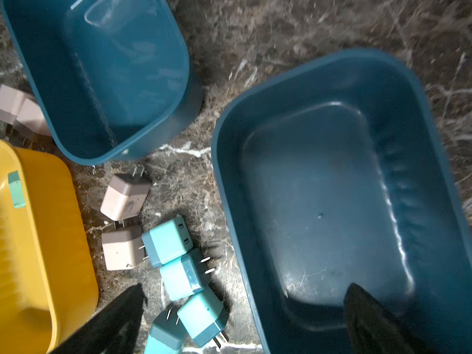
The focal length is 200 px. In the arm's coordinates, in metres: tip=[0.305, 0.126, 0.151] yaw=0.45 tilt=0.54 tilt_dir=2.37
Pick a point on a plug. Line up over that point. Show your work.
Plug: at (203, 314)
Where the gripper would land: (265, 233)
Gap right in the image ~ -0.067 m
Gap up in the image ~ -0.081 m
Image right, in the arm's axes = (cos(yaw), sin(yaw)) = (cos(0.45), sin(0.45)) = (0.900, 0.435)
Image up, in the arm's axes = (-sin(yaw), cos(yaw)) = (-0.435, 0.900)
Move = gap right * image right + gap up * image up = -0.067 * (0.900, 0.435) + (-0.081) * (-0.435, 0.900) = (-0.025, -0.102) m
Goal = tip + move = (0.305, 0.126) + (-0.025, -0.102) = (0.280, 0.024) m
Length of the move = sqrt((-0.025)**2 + (-0.102)**2) = 0.105 m
Lined up to begin with (within 0.02 m)? 0.105 >= 0.02, so no
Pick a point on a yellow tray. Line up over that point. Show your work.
Yellow tray: at (29, 286)
Where the gripper would land: (265, 233)
Gap right in the image ~ -0.356 m
Gap up in the image ~ -0.093 m
Image right, in the arm's axes = (cos(yaw), sin(yaw)) = (cos(0.45), sin(0.45)) = (0.900, 0.435)
Image up, in the arm's axes = (-sin(yaw), cos(yaw)) = (-0.435, 0.900)
Move = gap right * image right + gap up * image up = -0.356 * (0.900, 0.435) + (-0.093) * (-0.435, 0.900) = (-0.280, -0.239) m
Goal = tip + move = (0.305, 0.126) + (-0.280, -0.239) = (0.025, -0.113) m
Length of the move = sqrt((-0.280)**2 + (-0.239)**2) = 0.368 m
Lined up to begin with (within 0.02 m)? 0.368 >= 0.02, so no
